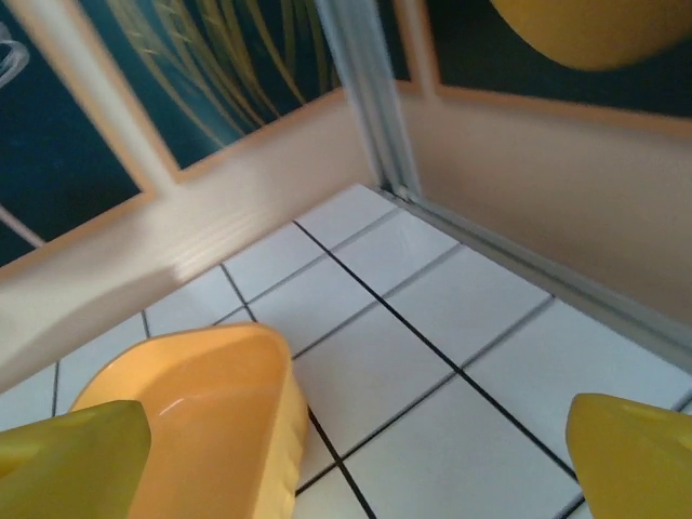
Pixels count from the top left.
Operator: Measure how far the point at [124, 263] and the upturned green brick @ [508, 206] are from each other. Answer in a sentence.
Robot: I'd need a view that shows the upturned green brick, and this one doesn't.
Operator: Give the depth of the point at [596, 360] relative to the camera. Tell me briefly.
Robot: Maybe 26.7 centimeters.
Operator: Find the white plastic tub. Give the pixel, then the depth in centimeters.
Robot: This image doesn't seem to have a white plastic tub in it.
